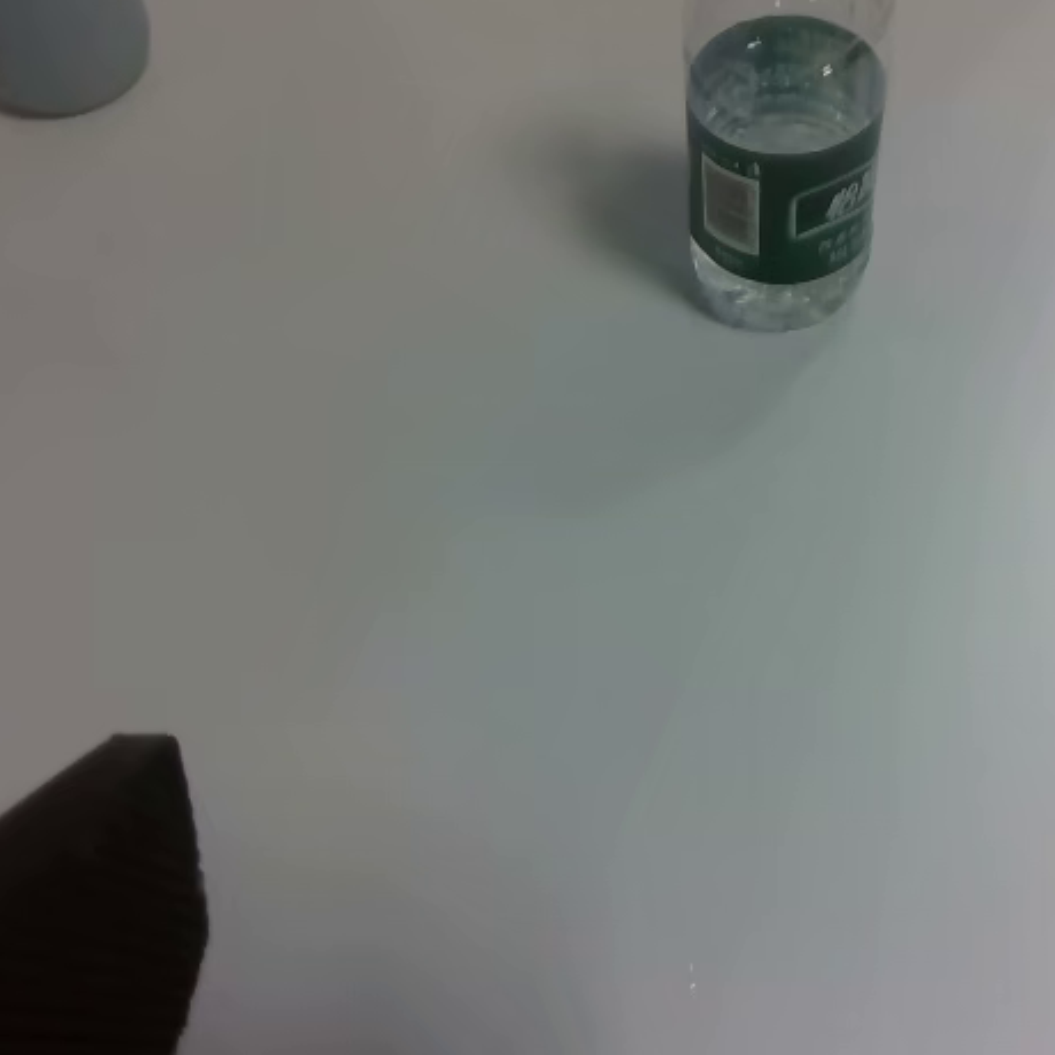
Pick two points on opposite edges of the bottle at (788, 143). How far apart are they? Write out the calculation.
Actual span ≈ 4.9 cm
Opposite edges: (686, 143), (877, 143)
Span in pixels = 877 - 686 = 191 px
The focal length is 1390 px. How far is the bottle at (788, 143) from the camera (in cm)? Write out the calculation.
Depth = focal length * actual span / span in pixels = 1390 * 4.9 / 191 = 35.7 cm
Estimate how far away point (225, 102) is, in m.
0.472
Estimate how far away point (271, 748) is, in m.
0.327
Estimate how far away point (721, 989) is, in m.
0.296
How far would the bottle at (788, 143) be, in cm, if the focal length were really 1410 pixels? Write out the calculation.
Depth = focal length * actual span / span in pixels = 1410 * 4.9 / 191 = 36.2 cm
